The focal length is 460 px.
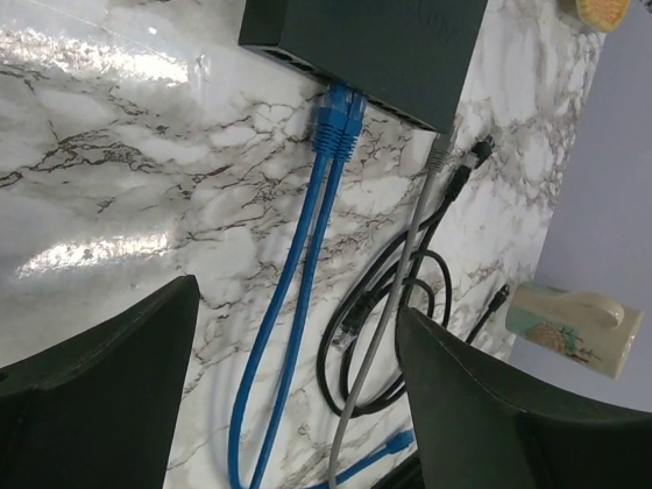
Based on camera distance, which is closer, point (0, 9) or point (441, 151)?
point (0, 9)

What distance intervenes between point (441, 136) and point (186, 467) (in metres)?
0.27

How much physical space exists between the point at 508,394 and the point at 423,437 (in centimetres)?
4.8

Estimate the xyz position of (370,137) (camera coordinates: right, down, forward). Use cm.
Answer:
(2.7, -6.4, 27.8)

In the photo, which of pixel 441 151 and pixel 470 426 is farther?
pixel 441 151

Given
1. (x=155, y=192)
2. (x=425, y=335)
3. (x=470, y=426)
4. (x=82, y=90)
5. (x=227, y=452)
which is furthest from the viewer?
(x=227, y=452)

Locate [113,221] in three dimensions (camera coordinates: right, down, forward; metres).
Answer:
(-0.081, -0.009, 0.171)

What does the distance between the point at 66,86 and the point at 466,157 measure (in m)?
0.30

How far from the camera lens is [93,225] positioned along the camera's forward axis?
0.17 meters

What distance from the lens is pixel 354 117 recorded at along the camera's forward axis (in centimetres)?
23.3

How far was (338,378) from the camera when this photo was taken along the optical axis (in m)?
0.33

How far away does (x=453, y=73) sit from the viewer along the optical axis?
0.913 feet

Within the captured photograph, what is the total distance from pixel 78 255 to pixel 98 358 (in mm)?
96

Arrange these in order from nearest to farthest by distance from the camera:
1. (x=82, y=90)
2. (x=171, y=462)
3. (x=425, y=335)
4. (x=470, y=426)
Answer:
(x=470, y=426), (x=425, y=335), (x=82, y=90), (x=171, y=462)

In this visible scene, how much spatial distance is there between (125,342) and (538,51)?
18.29 inches

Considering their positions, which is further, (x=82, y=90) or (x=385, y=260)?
(x=385, y=260)

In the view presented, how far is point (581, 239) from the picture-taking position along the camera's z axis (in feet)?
2.14

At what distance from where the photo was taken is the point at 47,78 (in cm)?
14.2

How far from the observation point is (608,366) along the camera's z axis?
0.54m

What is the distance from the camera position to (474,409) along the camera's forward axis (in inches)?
3.31

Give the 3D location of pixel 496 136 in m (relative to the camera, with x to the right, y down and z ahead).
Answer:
(0.154, -0.097, 0.417)

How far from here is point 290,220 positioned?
0.801 ft

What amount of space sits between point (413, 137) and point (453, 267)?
0.530ft
